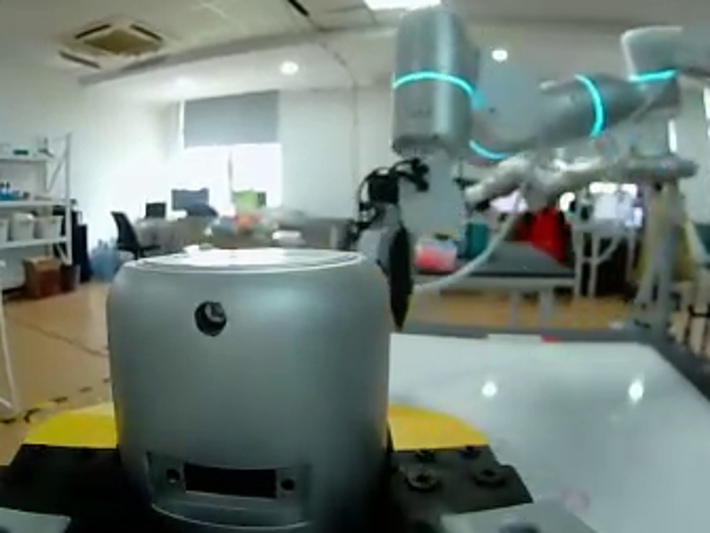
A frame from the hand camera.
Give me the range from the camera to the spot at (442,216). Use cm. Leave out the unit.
46.3
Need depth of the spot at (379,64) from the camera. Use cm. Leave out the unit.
456.5
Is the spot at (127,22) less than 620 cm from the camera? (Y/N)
Y
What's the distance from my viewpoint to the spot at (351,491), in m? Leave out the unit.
0.074
